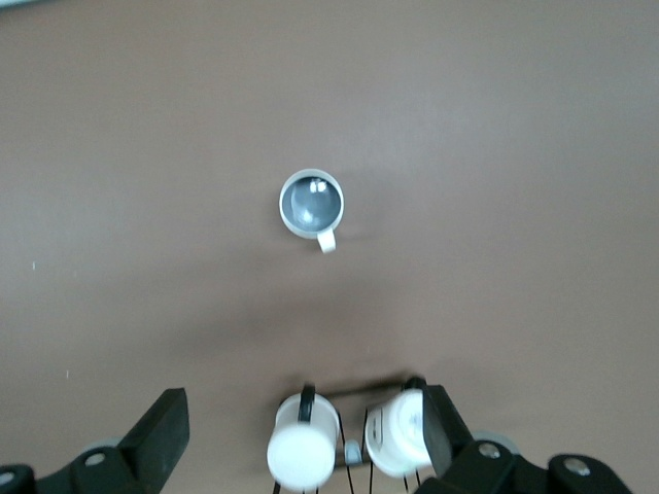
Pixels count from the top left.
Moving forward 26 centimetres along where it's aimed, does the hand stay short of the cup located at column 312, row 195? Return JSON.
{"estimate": true}
